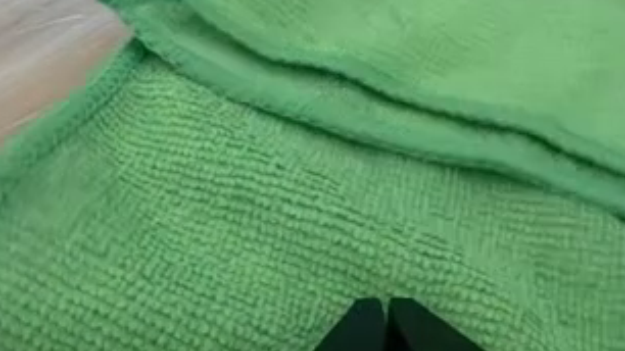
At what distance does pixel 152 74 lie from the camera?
0.142 metres

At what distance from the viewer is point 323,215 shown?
0.119m

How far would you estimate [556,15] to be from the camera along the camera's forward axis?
15.3cm

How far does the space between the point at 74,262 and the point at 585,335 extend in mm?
86

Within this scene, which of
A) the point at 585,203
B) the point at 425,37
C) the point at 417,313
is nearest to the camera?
the point at 417,313

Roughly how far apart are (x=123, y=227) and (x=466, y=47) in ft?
0.271

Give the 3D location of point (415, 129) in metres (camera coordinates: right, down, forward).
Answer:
(0.021, -0.009, 0.132)

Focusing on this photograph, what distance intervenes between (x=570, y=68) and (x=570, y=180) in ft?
0.101

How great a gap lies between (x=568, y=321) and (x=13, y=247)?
0.311 feet

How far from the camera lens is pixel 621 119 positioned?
133 millimetres

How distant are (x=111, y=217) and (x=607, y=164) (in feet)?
0.302

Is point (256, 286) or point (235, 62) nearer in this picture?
point (256, 286)

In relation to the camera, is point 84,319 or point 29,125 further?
point 29,125

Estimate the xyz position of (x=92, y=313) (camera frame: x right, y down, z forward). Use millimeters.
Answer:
(-35, 22, 105)

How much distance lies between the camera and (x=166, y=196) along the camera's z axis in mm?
123

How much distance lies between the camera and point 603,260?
114 millimetres

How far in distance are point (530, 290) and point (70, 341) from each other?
0.251ft

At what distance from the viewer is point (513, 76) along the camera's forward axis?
0.464 ft

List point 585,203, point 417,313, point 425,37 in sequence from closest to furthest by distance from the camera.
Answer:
point 417,313 < point 585,203 < point 425,37

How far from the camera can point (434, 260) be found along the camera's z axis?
0.114 m

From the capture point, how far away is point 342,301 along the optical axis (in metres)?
0.111

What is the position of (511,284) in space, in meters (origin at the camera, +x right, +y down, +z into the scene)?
(0.034, 0.019, 0.113)
